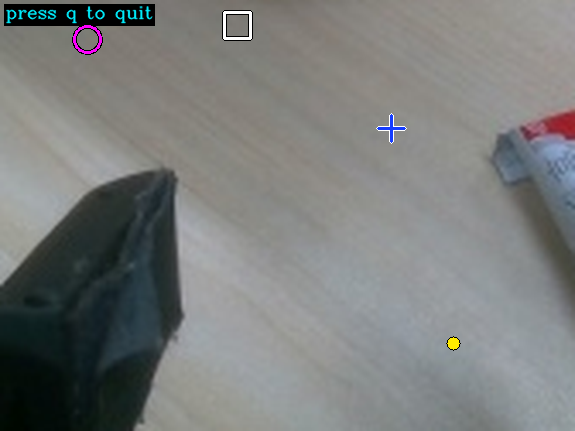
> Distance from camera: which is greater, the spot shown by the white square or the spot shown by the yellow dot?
The spot shown by the white square.
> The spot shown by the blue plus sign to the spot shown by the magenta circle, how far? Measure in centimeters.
Approximately 7.3 cm.
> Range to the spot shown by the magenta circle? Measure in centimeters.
Approximately 17.2 cm.
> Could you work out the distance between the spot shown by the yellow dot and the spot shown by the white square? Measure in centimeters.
Approximately 8.7 cm.
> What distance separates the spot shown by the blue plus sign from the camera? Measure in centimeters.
Approximately 16.1 cm.
